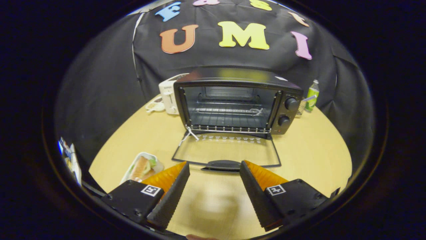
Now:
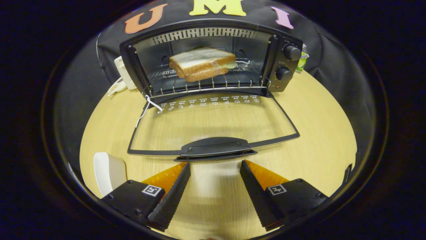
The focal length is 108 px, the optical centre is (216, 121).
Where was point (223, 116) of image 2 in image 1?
[236, 149]
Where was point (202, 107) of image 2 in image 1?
[223, 142]
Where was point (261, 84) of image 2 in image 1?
[265, 130]
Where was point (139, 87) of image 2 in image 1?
[183, 119]
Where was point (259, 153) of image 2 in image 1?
hidden
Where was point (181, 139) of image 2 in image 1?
[206, 159]
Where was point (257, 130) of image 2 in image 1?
[256, 160]
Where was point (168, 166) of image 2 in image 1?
[193, 174]
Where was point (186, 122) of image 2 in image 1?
[211, 149]
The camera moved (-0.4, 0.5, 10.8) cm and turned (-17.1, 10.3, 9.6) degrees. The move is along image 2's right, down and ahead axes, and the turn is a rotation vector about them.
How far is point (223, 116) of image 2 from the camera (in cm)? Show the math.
In image 1: (236, 149)
Lens distortion: too large to triangulate
Estimated depth ≈ 20.0 cm
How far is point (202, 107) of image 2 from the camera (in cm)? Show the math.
In image 1: (223, 142)
Lens distortion: small
Without the rotation = (223, 142) rotated by (17.1, -10.3, -9.6) degrees = (204, 110)
Disparity in y = 110 - 107 = 3 px, too small to triangulate
Estimated depth ≈ 21.5 cm
